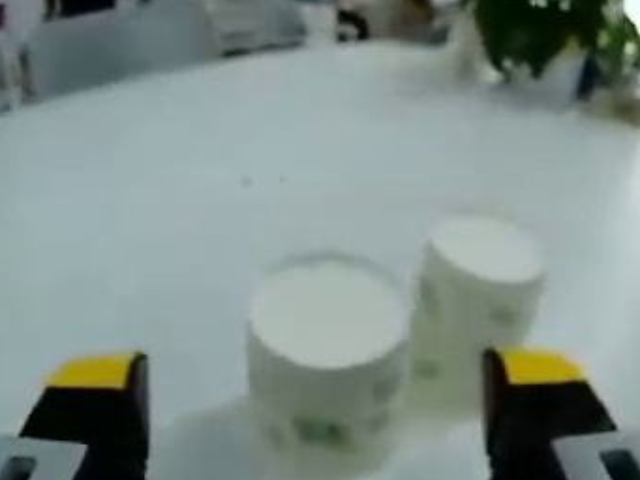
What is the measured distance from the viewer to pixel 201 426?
0.179 m

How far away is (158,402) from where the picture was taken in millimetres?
188

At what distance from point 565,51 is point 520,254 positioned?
0.606 m

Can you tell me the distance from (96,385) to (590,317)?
281 mm

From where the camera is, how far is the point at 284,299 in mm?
137

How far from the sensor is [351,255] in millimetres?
291

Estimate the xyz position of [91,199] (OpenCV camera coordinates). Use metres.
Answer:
(-0.230, -0.035, 0.354)

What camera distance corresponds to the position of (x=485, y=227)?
0.168 meters

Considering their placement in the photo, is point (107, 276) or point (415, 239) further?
point (415, 239)

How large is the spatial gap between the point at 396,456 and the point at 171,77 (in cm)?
85.2

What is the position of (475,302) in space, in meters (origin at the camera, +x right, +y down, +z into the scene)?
(0.062, 0.026, 0.151)

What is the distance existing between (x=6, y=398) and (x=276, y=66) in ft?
2.705

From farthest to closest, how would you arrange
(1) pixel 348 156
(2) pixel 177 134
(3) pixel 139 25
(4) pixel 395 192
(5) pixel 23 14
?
(5) pixel 23 14 → (3) pixel 139 25 → (2) pixel 177 134 → (1) pixel 348 156 → (4) pixel 395 192

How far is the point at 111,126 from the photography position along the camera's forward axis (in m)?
0.528

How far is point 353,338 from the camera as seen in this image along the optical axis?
0.122 metres

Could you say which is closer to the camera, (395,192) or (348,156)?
(395,192)

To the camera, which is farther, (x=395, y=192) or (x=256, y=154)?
(x=256, y=154)

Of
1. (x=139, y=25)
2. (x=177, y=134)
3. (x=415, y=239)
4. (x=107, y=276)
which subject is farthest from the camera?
(x=139, y=25)

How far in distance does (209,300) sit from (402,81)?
631mm

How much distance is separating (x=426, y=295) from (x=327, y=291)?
4.9 cm

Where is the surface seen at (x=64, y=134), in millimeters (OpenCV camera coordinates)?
(-397, -153, 514)

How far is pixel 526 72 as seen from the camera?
594 millimetres

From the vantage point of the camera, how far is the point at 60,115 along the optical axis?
597 millimetres
